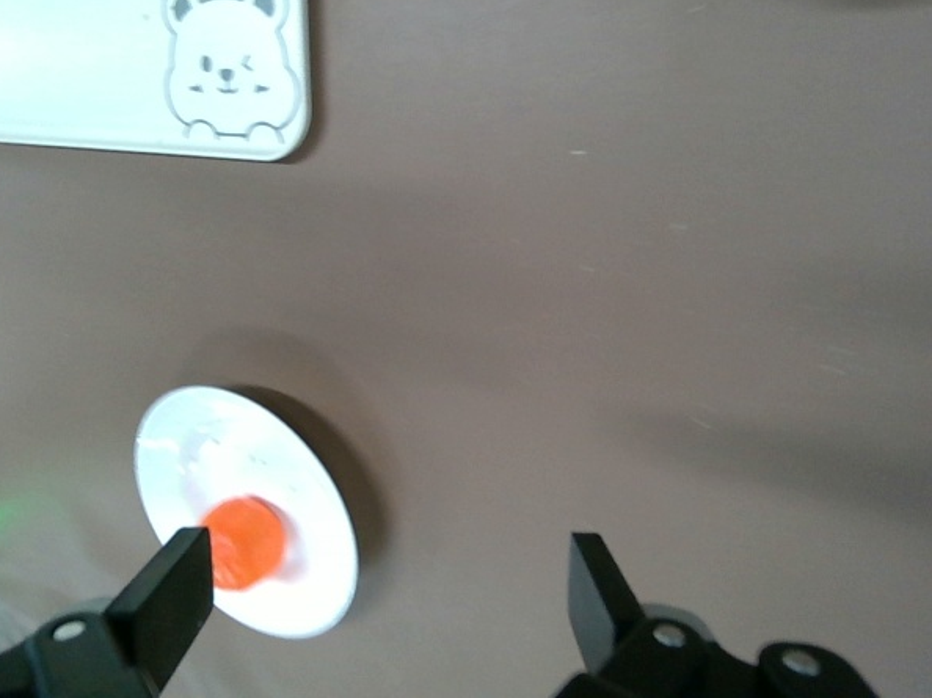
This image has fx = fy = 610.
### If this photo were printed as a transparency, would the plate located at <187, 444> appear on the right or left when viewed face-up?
left

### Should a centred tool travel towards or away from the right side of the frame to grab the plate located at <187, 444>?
away from

